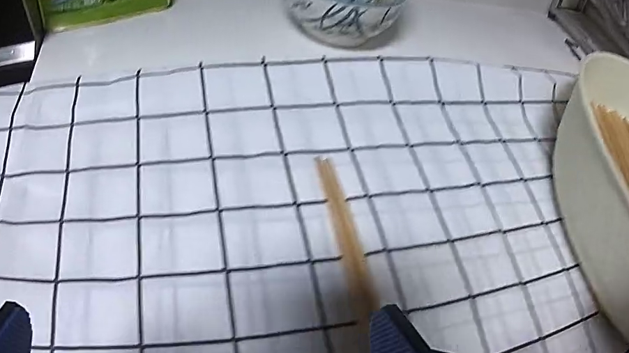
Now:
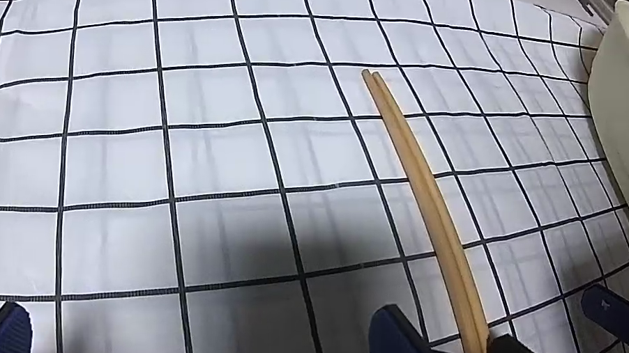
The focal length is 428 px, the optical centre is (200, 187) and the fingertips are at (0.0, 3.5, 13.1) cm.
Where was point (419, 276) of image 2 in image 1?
[338, 343]
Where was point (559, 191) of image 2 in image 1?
[501, 258]
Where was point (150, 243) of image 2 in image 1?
[121, 310]
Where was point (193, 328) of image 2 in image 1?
out of view
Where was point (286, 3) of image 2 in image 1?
[251, 96]
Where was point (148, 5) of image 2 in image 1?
[133, 103]
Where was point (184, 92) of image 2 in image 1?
[156, 186]
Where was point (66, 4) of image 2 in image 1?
[65, 101]
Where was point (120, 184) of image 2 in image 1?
[101, 263]
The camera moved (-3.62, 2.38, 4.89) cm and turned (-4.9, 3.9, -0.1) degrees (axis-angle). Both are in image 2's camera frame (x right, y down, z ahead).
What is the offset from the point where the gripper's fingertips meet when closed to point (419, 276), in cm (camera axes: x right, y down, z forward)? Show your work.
In image 1: (338, 343)
Lens distortion: too large to triangulate
Estimated depth ≈ 16.1 cm
Right of the camera ≈ 9.3 cm
Down from the camera ≈ 3.7 cm
Offset = (right, down, depth) − fingertips = (9.3, 3.7, 16.1) − (0.0, 3.5, 13.1) = (9.3, 0.2, 3.0) cm
Between the fingers? no
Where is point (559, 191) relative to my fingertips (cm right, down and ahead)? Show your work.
In image 1: (501, 258)
Lens distortion: too large to triangulate
Estimated depth ≈ 18.6 cm
Right of the camera ≈ 21.2 cm
Down from the camera ≈ 0.2 cm
Offset = (right, down, depth) − fingertips = (21.2, 0.2, 18.6) − (0.0, 3.5, 13.1) = (21.2, -3.3, 5.5) cm
Between the fingers? no
